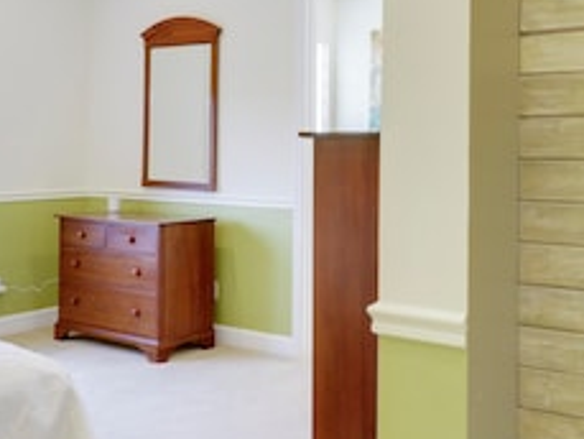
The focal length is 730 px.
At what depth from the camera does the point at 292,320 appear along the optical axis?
181 inches

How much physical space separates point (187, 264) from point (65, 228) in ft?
3.10

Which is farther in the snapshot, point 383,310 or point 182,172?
point 182,172

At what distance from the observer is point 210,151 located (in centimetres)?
496

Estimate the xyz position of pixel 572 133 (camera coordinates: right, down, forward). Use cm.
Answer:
(61, -19, 150)

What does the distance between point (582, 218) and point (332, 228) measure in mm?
739

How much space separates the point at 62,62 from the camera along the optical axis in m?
5.50

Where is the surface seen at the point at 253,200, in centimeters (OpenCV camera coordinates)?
(-21, -14, 478)

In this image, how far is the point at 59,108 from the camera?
553 cm

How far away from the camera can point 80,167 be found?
5.72m

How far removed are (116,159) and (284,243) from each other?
5.36ft

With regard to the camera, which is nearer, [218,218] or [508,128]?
[508,128]

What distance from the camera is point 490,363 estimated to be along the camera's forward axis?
4.98ft

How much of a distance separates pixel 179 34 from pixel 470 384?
407 cm

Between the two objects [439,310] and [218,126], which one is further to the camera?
[218,126]

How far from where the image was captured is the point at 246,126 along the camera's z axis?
15.7 feet

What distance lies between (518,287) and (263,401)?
250cm

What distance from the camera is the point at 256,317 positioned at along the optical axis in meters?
4.81

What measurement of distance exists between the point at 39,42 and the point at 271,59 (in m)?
1.78

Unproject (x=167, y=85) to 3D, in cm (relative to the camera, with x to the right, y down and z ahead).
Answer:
(-82, -93, 516)

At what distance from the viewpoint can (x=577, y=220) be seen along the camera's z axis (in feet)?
4.95
